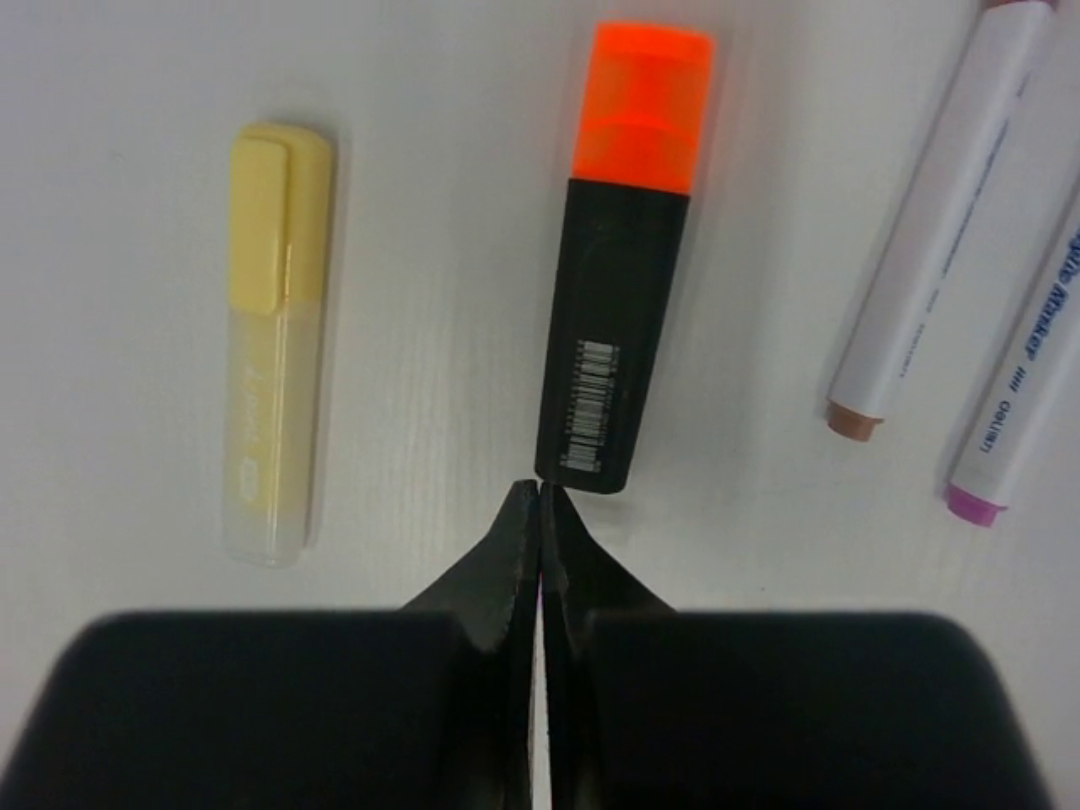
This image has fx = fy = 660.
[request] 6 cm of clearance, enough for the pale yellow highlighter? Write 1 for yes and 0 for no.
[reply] 1
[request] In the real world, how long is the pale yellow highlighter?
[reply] About 12 cm, I think.
